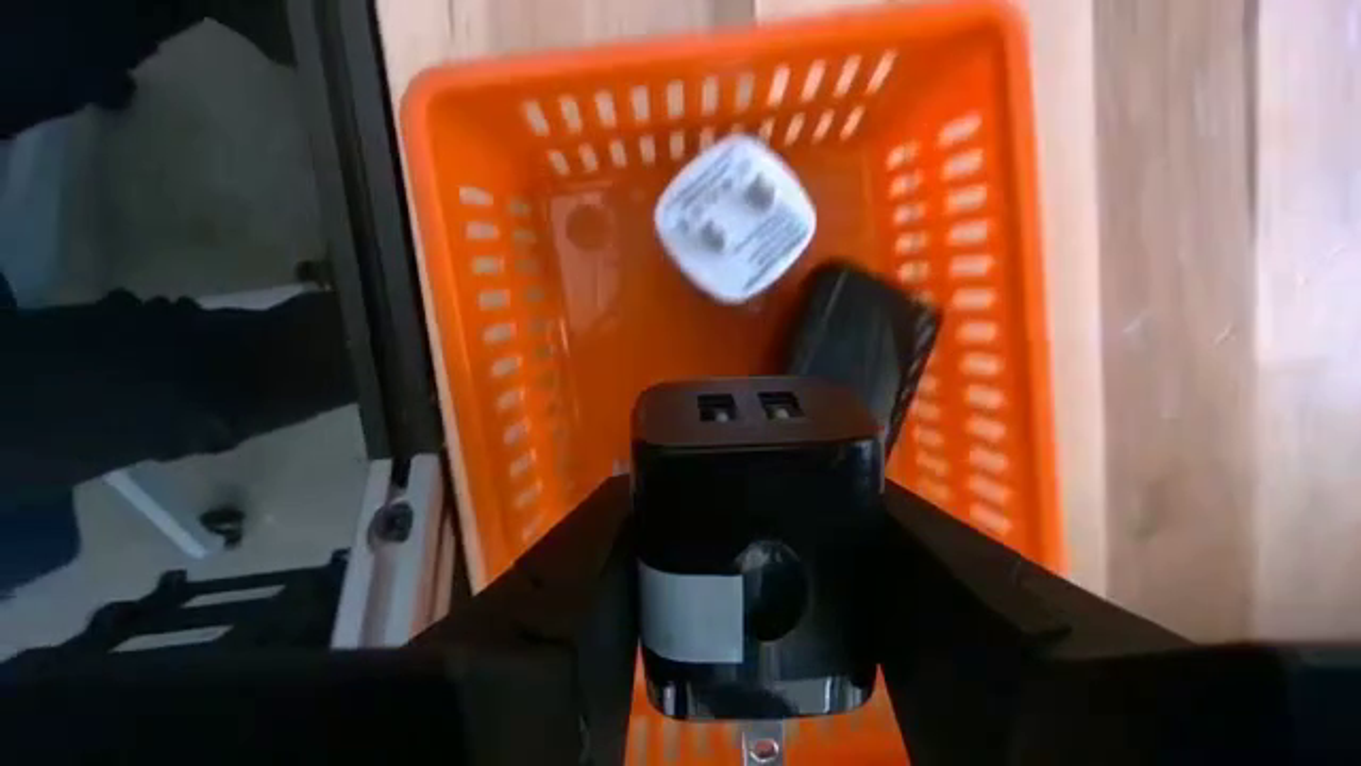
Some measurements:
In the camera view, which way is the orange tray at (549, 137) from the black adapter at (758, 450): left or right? Left
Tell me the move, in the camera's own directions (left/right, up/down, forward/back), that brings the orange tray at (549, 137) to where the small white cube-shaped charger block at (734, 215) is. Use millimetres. 40 millimeters right / 18 millimeters down / 3 millimeters back
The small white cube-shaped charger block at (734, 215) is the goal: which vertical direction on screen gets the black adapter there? Up
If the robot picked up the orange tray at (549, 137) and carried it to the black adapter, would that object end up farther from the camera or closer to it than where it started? Closer
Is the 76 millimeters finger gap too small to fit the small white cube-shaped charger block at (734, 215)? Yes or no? No
